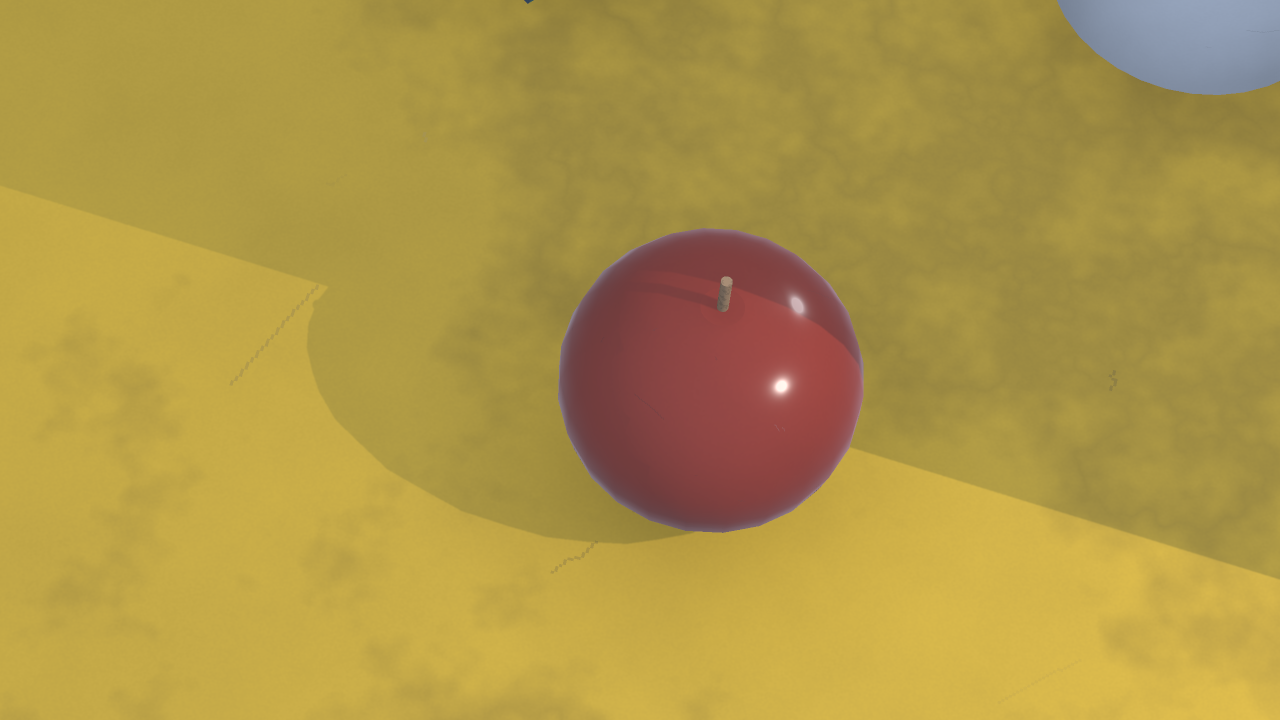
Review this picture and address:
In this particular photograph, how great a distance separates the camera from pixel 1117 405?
1008mm

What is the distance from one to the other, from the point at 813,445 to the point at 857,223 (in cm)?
9.6

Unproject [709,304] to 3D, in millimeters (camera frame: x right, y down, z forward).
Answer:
(15, -12, 942)

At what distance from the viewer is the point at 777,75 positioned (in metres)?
1.048

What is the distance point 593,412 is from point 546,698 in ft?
0.209

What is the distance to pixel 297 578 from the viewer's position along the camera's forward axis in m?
0.970

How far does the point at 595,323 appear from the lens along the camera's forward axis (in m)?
0.950

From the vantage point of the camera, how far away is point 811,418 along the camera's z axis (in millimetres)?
944

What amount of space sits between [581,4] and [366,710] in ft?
0.633

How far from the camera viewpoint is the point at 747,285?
946mm

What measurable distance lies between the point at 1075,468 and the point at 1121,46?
0.111 meters

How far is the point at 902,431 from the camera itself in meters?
1.000

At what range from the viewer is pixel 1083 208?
103.5cm

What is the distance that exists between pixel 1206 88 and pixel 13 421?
29.1cm

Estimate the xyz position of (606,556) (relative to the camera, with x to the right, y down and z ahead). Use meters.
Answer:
(-0.007, 0.043, 0.979)

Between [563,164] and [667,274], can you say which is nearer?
[667,274]

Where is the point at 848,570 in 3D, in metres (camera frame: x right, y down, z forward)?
(0.046, 0.046, 0.981)

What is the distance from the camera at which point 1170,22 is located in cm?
103.3
